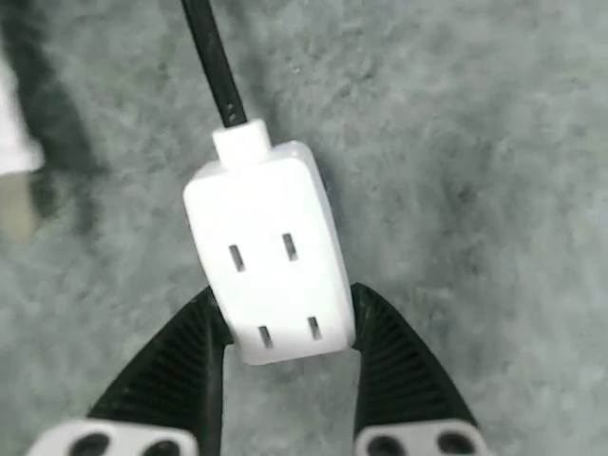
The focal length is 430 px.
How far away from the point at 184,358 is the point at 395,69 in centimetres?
8.5

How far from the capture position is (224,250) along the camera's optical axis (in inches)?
3.88

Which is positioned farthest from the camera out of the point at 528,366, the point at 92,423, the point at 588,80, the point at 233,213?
the point at 528,366

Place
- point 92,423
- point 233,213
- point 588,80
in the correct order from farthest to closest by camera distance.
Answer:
point 588,80, point 233,213, point 92,423

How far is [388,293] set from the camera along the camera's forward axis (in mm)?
132

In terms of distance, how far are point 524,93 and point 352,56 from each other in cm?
4.7

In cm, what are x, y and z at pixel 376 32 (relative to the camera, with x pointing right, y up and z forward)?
(1.5, 4.7, 10.4)

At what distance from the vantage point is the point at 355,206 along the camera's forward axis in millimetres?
120

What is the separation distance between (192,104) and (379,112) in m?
0.047

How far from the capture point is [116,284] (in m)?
0.120

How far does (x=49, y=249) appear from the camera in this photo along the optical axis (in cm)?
11.4

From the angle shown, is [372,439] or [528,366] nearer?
[372,439]

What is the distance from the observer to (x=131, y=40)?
0.099m

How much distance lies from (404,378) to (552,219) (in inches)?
2.93

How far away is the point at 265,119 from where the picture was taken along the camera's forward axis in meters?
0.109

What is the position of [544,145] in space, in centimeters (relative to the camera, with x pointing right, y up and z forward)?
(6.5, 2.3, 12.0)

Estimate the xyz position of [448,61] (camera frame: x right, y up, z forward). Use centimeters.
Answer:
(3.4, 4.2, 10.9)

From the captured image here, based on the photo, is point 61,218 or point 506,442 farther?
point 506,442

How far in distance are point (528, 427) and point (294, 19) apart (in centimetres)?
16.2

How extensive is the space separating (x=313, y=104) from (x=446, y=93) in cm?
3.5

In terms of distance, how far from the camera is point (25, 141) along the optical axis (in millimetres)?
97

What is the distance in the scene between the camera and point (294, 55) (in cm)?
10.4

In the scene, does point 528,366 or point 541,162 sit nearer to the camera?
point 541,162
